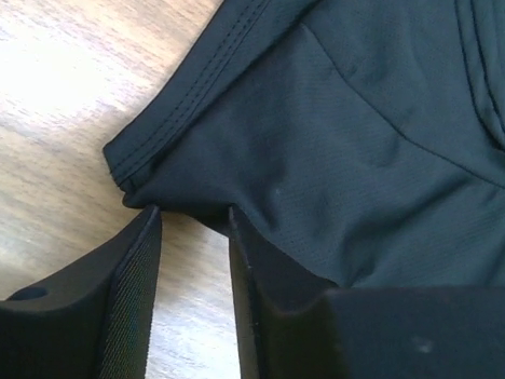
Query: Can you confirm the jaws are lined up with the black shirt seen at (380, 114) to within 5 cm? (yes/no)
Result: No
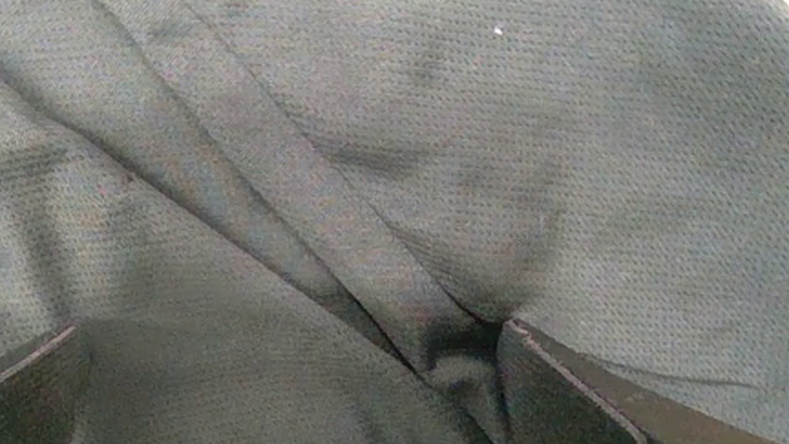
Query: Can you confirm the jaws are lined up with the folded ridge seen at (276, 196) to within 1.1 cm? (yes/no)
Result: No
